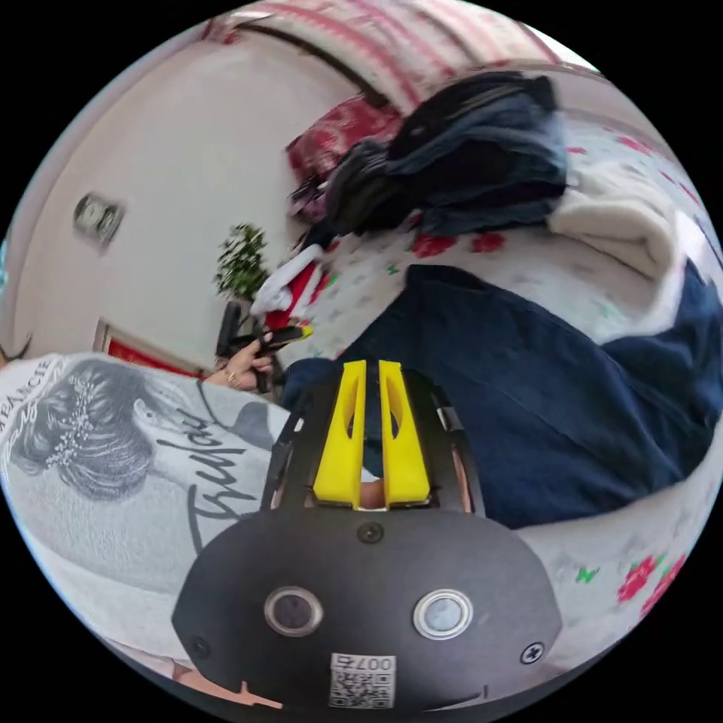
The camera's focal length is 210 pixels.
- Which object, point <233, 269> or point <282, 222>, has more distance to the camera? Answer in a sentence.
- Of the two, point <233, 269> and point <282, 222>, the farther is point <282, 222>.
- Which object, point <355, 263> or point <255, 268>, has more distance to the camera? Answer in a sentence.
- Of the two, point <355, 263> and point <255, 268>, the farther is point <255, 268>.
- Which object, point <537, 246> or point <411, 230>, has more distance to the camera? Answer in a sentence.
- Of the two, point <537, 246> and point <411, 230>, the farther is point <411, 230>.
